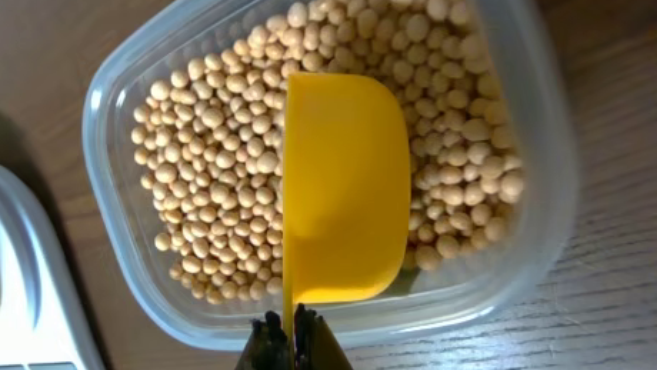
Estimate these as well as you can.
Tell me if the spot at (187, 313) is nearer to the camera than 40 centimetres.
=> Yes
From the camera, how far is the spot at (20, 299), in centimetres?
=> I'd estimate 29.5 centimetres.
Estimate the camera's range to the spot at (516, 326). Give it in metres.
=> That's 0.191 metres.
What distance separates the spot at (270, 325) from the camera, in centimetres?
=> That's 8.6 centimetres.
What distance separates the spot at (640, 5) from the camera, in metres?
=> That's 0.157 metres.
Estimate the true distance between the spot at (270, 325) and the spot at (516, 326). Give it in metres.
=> Estimated: 0.139 metres.
